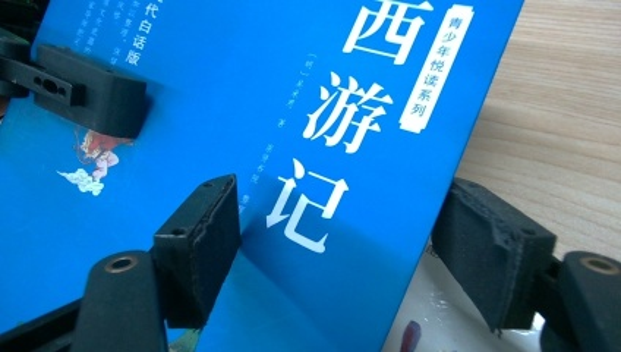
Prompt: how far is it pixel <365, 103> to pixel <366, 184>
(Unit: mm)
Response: 23 mm.

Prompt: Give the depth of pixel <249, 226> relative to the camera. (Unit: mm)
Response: 93 mm.

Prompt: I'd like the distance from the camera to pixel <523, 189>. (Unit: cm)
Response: 12.5 cm.

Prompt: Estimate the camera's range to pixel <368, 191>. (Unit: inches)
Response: 3.2 in.

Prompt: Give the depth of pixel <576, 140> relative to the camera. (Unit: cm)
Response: 12.6 cm.

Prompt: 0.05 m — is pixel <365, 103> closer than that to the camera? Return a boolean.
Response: False

